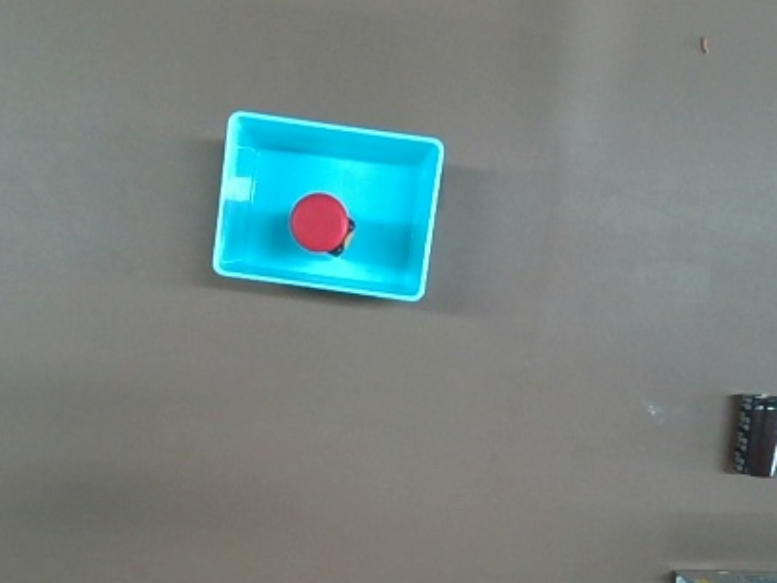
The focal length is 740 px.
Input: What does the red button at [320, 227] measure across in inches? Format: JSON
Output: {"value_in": 1.6}
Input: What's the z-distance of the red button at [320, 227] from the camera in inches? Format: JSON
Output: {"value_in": 19.1}
